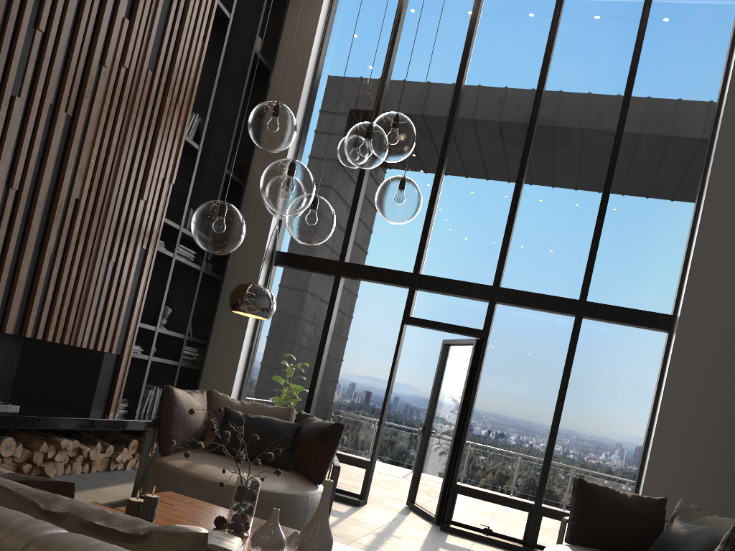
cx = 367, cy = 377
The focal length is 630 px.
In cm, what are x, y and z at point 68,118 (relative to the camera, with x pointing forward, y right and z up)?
(449, -214, 186)

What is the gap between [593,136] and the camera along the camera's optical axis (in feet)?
20.9

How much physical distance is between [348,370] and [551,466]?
2.35m

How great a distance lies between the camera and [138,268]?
217 inches

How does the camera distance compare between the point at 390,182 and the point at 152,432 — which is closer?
the point at 390,182

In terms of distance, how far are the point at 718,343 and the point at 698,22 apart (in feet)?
10.6

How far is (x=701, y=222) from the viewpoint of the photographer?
577 cm

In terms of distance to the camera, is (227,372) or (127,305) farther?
(227,372)

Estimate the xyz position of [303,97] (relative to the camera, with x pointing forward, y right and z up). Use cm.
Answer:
(711, -73, 318)

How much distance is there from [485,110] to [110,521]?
21.6 ft

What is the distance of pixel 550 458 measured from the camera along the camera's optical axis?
611cm

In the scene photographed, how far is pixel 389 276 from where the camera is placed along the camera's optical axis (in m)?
6.75

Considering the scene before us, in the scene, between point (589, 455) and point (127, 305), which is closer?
point (127, 305)

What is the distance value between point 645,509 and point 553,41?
4799 mm

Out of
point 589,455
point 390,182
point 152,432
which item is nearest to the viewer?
point 390,182

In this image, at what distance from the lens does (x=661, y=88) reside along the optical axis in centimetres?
624

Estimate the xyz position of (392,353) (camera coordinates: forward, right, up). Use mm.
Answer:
(6771, 267, 263)

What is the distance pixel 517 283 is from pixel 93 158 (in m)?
4.06

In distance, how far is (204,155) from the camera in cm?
678

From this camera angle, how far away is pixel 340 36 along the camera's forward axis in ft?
23.9

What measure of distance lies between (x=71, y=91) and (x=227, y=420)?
8.69 ft

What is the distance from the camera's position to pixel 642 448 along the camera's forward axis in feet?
19.6

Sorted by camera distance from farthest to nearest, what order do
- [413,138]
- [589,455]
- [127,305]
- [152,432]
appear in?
[589,455] → [127,305] → [152,432] → [413,138]
